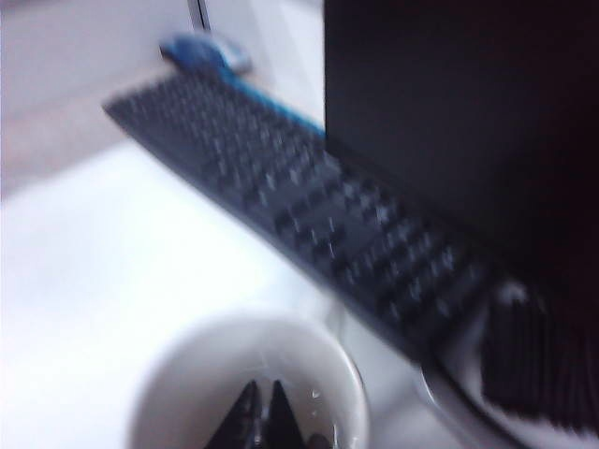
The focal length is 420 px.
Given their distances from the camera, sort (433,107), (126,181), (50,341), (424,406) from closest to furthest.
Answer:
(433,107) < (424,406) < (50,341) < (126,181)

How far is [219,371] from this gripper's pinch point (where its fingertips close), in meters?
0.088

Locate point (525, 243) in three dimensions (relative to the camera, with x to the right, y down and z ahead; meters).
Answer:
(0.106, 0.010, 0.207)

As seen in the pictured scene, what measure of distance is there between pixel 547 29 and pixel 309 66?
0.439 meters

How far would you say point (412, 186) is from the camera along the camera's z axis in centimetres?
25.1

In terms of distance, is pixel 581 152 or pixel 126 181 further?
pixel 126 181

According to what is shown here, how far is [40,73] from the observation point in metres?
0.595

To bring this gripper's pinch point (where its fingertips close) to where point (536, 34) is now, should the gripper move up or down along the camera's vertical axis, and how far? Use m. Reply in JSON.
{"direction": "up", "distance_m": 0.105}

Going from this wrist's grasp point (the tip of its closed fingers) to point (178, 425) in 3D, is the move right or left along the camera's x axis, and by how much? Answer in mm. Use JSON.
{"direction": "left", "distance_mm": 40}

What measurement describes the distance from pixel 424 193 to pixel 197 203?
0.227 m

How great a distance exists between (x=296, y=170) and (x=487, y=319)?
0.651 feet

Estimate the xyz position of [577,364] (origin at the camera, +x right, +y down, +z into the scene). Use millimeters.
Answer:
(156, 81, 244)

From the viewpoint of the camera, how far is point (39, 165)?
21.00 inches

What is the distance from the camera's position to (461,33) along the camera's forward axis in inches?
6.92

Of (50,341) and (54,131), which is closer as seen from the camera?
(50,341)

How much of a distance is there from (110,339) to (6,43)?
47.0 centimetres

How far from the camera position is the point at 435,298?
0.284 metres

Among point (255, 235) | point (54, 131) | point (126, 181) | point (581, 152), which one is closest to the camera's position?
point (581, 152)

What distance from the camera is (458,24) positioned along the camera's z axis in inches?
6.88

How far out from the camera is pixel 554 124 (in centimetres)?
16.5

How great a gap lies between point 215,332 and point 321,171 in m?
0.234

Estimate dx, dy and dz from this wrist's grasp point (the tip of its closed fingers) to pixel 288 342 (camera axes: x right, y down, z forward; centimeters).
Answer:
(0.2, 1.2, 7.8)

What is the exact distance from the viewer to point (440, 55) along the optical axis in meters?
0.189

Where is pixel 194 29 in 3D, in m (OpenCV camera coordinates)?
(-0.185, -0.325, 0.717)

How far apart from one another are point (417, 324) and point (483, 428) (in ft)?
0.220

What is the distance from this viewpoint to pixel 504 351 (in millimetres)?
256
